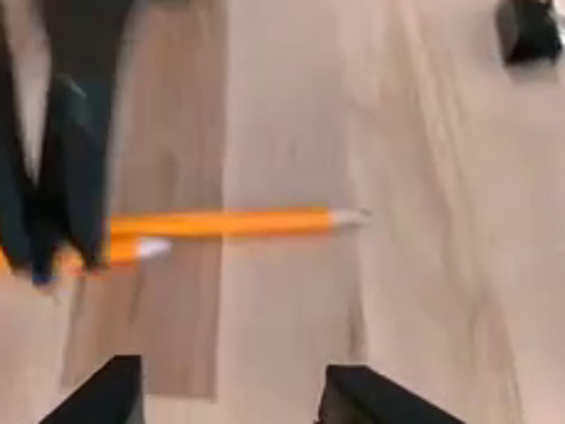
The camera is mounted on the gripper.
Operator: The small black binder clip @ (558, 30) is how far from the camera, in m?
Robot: 0.329 m.
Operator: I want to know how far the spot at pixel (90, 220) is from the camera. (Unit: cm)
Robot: 19.1 cm.
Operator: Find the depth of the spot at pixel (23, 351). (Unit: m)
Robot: 0.216 m.
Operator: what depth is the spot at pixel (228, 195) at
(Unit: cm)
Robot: 26.4 cm.
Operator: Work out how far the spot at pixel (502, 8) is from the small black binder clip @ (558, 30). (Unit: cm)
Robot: 2.5 cm.
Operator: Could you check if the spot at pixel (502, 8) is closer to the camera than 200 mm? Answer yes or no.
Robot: No.
